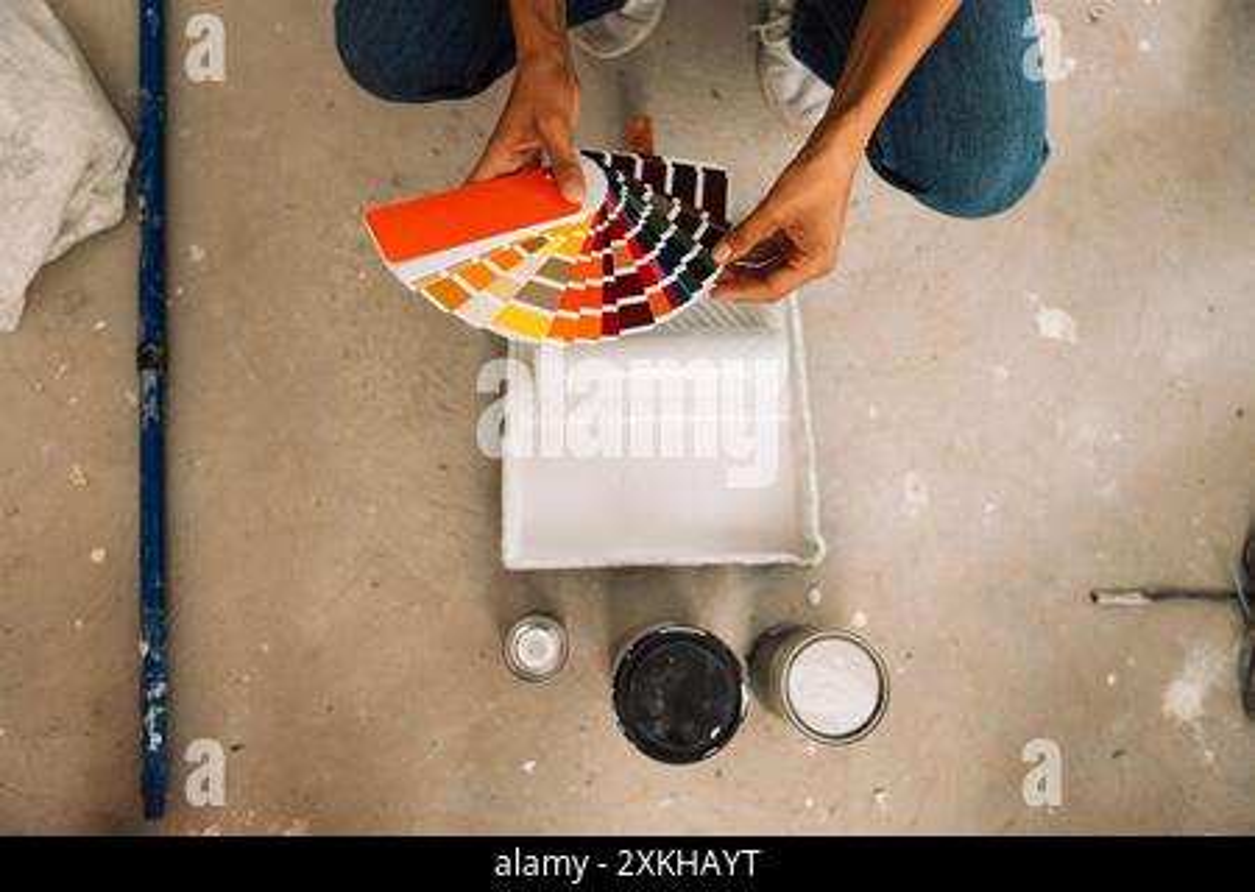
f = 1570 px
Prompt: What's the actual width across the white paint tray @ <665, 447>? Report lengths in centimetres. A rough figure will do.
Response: 28 centimetres

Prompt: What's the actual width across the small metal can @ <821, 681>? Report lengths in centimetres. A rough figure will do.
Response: 12 centimetres

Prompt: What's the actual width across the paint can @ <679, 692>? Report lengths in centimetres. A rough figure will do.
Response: 11 centimetres

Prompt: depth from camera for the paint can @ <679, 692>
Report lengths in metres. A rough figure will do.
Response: 1.30 metres

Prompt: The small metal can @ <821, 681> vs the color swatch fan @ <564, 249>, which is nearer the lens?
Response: the color swatch fan

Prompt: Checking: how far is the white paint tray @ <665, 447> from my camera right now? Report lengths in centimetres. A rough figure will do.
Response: 139 centimetres

